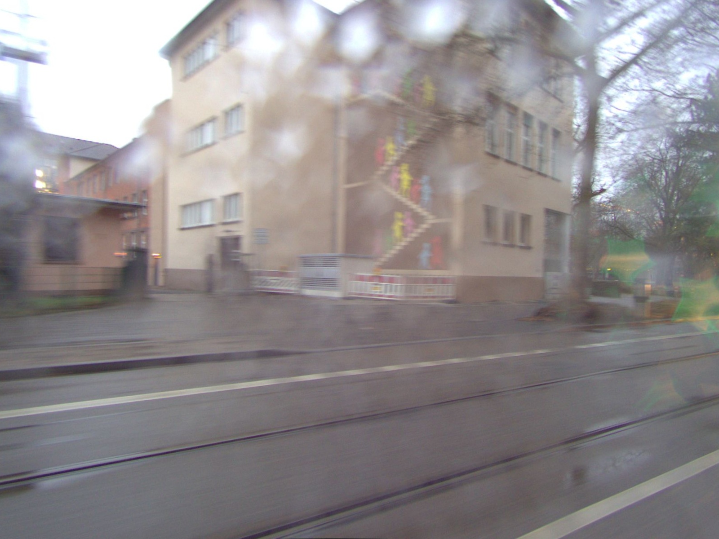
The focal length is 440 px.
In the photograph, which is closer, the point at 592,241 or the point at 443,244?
the point at 592,241

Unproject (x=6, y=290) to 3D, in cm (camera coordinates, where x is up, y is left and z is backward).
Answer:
(-51, 902, -1081)

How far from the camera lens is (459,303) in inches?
698

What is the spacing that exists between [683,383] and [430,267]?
38.3 feet

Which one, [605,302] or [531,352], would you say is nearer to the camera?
[531,352]

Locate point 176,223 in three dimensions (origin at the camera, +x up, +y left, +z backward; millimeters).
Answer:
(2580, 10684, -25235)

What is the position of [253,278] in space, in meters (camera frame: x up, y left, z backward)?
(-0.37, 4.74, -19.52)

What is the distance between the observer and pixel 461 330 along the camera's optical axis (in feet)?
58.2

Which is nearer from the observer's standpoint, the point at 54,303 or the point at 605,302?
the point at 54,303

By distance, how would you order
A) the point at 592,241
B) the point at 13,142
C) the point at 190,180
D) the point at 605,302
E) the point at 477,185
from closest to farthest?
1. the point at 13,142
2. the point at 592,241
3. the point at 605,302
4. the point at 477,185
5. the point at 190,180

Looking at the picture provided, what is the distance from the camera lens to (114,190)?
1996 inches

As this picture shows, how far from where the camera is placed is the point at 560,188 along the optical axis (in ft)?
84.6

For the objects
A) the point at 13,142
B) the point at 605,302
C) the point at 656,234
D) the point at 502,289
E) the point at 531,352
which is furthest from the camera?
the point at 656,234

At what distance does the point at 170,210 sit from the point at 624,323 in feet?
76.5

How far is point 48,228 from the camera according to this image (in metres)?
14.5

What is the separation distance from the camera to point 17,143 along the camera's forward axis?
10.3 m

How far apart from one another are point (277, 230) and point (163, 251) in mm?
10827

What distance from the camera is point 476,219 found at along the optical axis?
19.3 metres

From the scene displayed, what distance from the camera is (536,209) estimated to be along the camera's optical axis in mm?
23563

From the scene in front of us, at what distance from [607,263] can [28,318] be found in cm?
1510

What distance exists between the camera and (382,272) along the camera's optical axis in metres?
17.6

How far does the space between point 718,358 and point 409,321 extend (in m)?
10.4

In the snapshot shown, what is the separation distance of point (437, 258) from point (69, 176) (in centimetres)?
7182
